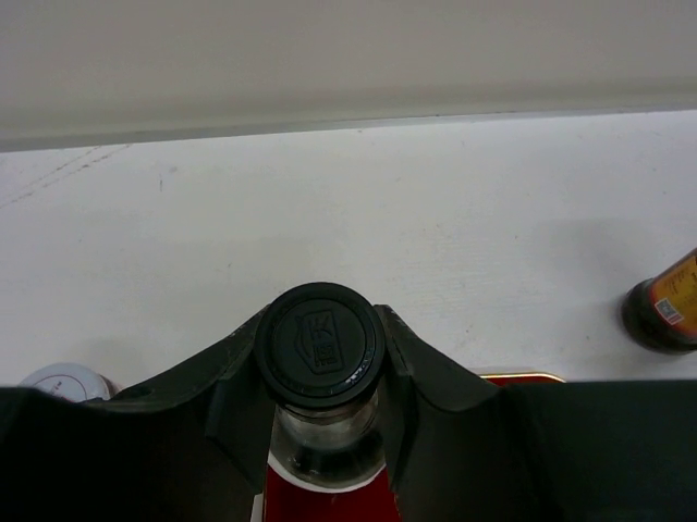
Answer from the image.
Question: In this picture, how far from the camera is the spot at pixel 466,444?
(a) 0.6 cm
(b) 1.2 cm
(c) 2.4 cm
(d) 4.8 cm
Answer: d

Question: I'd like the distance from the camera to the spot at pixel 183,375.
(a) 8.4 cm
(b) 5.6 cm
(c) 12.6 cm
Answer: a

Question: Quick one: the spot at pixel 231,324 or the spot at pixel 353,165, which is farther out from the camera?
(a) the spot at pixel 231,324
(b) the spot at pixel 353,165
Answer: b

